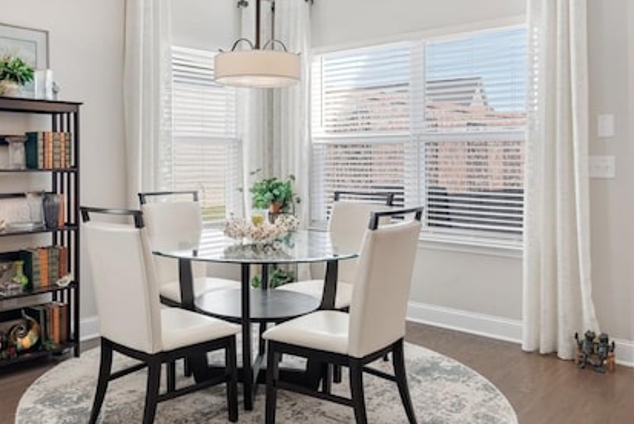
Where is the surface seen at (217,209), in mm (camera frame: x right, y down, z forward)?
(-866, -21, 5194)

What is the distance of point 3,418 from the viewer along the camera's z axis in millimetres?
2810

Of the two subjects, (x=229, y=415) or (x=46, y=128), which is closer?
(x=229, y=415)

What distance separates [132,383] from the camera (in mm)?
3283

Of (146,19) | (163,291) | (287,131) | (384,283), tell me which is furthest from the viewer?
(287,131)

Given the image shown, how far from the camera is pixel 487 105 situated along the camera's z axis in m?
4.42

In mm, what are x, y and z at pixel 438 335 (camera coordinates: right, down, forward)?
(834, 858, 4437)

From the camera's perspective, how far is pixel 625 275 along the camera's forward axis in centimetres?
394

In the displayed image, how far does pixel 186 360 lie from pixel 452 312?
2.13m

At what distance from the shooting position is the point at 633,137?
386 cm

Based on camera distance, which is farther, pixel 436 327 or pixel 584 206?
pixel 436 327

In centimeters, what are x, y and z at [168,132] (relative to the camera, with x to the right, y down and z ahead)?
(-113, -60, 451)

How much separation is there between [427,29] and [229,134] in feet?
6.06

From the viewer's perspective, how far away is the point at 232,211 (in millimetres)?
5330

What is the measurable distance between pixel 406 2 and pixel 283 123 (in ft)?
4.64

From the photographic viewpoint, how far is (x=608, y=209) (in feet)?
13.0

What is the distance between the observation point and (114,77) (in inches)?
166

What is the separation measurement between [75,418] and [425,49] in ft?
11.4

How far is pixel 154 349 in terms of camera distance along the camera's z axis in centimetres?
252

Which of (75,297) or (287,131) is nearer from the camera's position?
(75,297)

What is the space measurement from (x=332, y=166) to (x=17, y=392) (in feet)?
9.98

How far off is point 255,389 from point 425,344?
1.40m

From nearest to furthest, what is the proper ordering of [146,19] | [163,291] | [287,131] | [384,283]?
[384,283] < [163,291] < [146,19] < [287,131]
